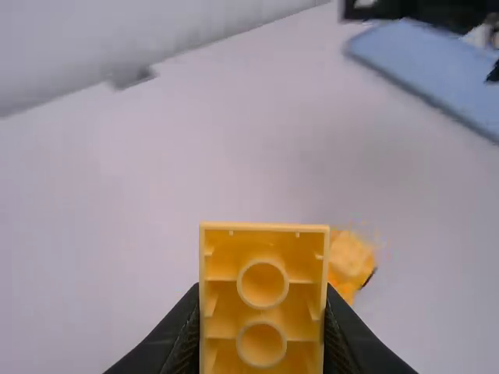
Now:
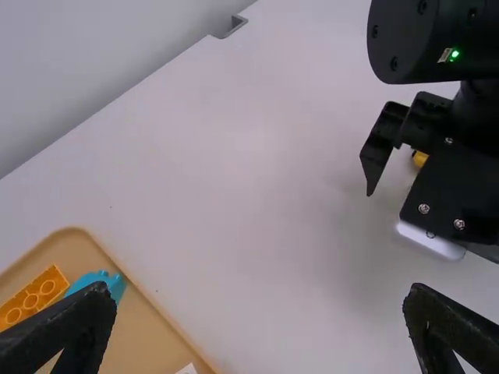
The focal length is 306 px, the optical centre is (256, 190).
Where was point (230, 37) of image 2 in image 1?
[131, 90]
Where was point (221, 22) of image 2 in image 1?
[132, 70]
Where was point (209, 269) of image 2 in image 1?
out of view
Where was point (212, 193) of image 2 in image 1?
[16, 298]
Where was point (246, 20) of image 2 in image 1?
[158, 74]
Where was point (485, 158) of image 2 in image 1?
moved
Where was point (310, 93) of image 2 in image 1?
[195, 179]
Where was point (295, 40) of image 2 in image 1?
[201, 110]
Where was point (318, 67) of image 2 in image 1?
[215, 147]
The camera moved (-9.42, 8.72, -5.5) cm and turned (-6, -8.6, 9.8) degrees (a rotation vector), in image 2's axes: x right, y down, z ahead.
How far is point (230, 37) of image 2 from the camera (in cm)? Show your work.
Same point in image 1: (131, 90)
Lens distortion: small
Without the rotation = (131, 90) rotated by (6, 8.6, -9.8) degrees = (161, 79)
Shift in x = 161 - 230 = -69 px
Pixels from centre = 161 - 256 = -95 px
Depth = (focal length * move right - pixels from centre * move ahead) / shift = (306 * (-9.42) - (-95) * (-5.5)) / (-69) = (-2882.52 - 522.5) / (-69) = -3405.02 / (-69) = 49.3 cm
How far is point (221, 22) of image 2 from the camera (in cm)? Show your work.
Same point in image 1: (132, 70)
Lens distortion: small
Without the rotation = (132, 70) rotated by (6, 8.6, -9.8) degrees = (158, 58)
Shift in x = 158 - 221 = -63 px
Pixels from centre = 158 - 256 = -98 px
Depth = (focal length * move right - pixels from centre * move ahead) / shift = (306 * (-9.42) - (-98) * (-5.5)) / (-63) = (-2882.52 - 539) / (-63) = -3421.52 / (-63) = 54.3 cm
